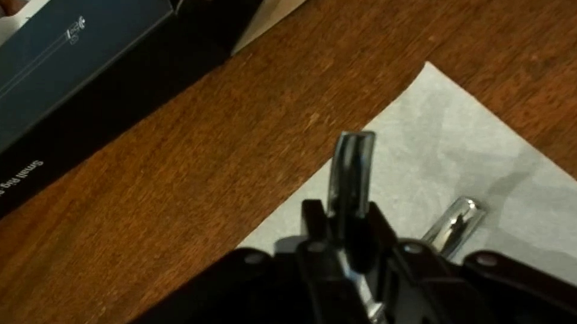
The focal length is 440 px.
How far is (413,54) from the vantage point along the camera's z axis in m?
0.26

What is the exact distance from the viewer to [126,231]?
0.32 m

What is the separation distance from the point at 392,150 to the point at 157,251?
17.5cm

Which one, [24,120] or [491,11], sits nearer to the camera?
[491,11]

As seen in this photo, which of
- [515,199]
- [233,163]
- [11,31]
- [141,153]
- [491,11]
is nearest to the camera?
[515,199]

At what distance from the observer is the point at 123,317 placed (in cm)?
30.5

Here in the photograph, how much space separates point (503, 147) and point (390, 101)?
64mm

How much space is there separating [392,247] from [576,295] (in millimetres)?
44

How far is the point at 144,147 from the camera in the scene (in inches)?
12.99

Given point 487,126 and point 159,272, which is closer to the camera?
point 487,126

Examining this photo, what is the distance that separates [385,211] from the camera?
24.5cm

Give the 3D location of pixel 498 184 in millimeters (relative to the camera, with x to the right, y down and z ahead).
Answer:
(104, 12, 226)

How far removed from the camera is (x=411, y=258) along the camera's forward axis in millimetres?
123

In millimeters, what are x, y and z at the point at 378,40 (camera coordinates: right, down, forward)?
(54, -73, 271)

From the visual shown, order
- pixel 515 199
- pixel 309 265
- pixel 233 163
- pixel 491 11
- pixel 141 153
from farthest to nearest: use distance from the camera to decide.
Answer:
pixel 141 153
pixel 233 163
pixel 491 11
pixel 515 199
pixel 309 265

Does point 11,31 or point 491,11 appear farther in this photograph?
point 11,31

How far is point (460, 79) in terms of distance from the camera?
0.25 m

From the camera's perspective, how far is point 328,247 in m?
0.13

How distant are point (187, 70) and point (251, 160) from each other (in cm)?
8.2

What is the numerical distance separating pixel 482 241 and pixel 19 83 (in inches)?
12.55

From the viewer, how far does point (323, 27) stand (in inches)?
11.36

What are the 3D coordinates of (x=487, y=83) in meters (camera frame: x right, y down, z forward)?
(0.104, -0.041, 0.241)
